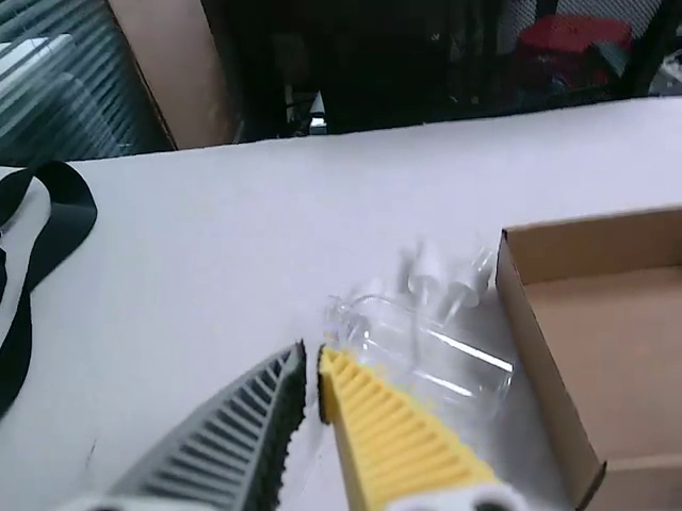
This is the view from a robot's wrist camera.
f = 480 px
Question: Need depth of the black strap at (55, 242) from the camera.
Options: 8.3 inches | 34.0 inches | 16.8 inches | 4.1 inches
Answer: 16.8 inches

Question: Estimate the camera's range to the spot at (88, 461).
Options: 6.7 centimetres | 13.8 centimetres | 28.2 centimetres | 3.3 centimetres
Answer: 28.2 centimetres

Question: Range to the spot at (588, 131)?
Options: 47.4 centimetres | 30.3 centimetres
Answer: 47.4 centimetres

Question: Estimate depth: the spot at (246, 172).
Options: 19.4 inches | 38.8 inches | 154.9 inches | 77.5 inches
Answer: 19.4 inches

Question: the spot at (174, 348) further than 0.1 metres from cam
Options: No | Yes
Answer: Yes

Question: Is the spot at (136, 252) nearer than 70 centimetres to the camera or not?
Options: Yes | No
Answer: Yes

